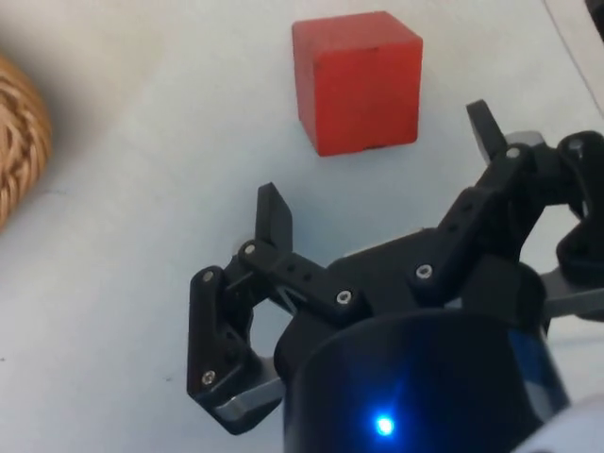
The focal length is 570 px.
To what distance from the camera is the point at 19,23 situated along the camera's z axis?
25.6 centimetres

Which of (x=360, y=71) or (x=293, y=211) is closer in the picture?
(x=360, y=71)

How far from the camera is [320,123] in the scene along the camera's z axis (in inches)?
10.13

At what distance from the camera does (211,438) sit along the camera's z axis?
443 mm

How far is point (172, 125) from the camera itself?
0.297 metres

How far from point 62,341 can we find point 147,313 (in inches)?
2.16

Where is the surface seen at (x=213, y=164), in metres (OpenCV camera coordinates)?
(-0.049, -0.039, 0.314)

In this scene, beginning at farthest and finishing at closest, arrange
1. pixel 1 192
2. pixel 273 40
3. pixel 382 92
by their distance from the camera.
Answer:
pixel 273 40 > pixel 382 92 > pixel 1 192

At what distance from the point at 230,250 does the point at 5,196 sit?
139 millimetres

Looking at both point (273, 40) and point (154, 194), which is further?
point (154, 194)

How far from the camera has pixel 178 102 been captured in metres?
0.290

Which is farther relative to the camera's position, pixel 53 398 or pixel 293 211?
pixel 53 398

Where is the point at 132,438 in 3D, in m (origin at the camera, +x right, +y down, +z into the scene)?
(-0.126, 0.148, 0.425)

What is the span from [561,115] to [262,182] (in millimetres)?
180

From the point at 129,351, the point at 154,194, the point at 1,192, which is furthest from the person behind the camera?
the point at 129,351

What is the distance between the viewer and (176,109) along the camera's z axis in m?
0.292

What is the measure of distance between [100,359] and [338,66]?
24.9 cm

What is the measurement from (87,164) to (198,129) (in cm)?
6.0

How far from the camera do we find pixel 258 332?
39.1 centimetres

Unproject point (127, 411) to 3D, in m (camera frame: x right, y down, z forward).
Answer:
(-0.124, 0.123, 0.408)

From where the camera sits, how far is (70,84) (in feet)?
0.903

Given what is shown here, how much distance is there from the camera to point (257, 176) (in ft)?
1.061
